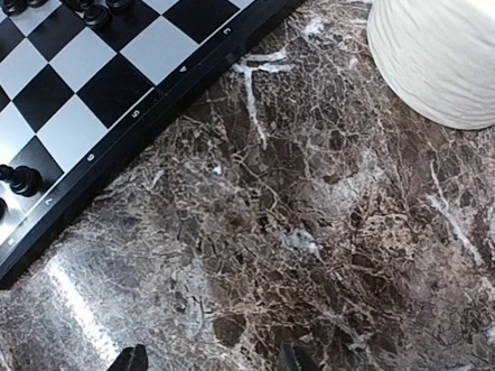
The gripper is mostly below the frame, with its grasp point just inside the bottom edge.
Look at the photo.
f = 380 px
Q: The cream mug, left or right of the fingertips, and how much, in m? Positive means left.
A: -0.097
Q: For the TCP to reach the small square black-and-grey checkered chessboard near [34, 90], what translation is needed in the TCP frame, in m? Positive means left and up and forward.
A: (0.104, 0.041, 0.141)
Q: Distance the end effector must still advance to draw level with the cream mug, in m?
A: 0.063
Q: Vertical offset of the cream mug w.r.t. gripper axis, tool frame. In m, please. Count up as positive.
A: 0.090
